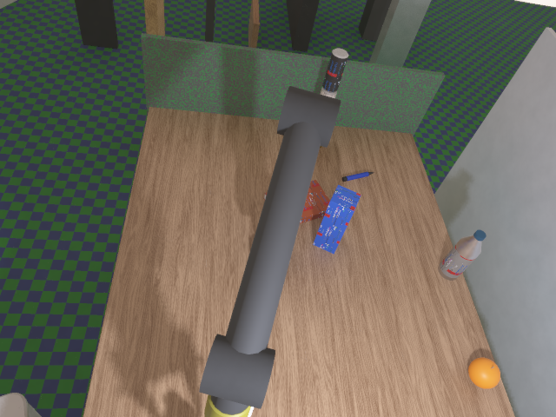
* **the can at (x=335, y=69) distance to camera:** 4 ft
* **the box at (x=336, y=219) depth (from camera):** 4 ft
* **real distance the spot at pixel (x=237, y=345) to the can at (x=335, y=69):** 3 ft
* **the spot at pixel (x=484, y=369) distance from viewpoint:** 4 ft
* **range the box at (x=336, y=219) to the spot at pixel (x=413, y=271):** 1 ft
* **farthest of the spot at pixel (x=237, y=345) and the spot at pixel (x=413, y=271):** the spot at pixel (x=413, y=271)
* **the bottle at (x=461, y=255) depth value:** 4 ft
* **range to the spot at pixel (x=211, y=188):** 5 ft
